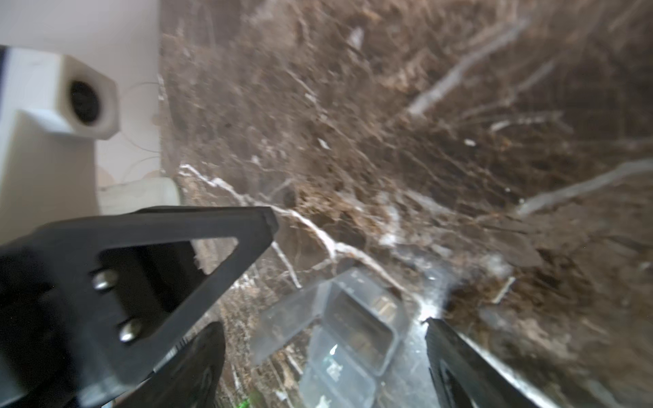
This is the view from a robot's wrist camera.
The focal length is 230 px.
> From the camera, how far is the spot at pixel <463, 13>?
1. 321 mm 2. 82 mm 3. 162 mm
2.
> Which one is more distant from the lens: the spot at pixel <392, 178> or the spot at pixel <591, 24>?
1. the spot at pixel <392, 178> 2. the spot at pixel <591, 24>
1.
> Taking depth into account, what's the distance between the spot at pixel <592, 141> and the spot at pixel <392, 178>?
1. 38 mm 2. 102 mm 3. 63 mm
3.
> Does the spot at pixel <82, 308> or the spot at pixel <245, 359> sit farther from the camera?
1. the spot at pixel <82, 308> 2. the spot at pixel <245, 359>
2.
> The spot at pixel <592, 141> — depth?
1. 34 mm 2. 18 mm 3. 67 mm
3.
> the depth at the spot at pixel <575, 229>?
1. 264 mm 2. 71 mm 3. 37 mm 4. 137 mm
2.
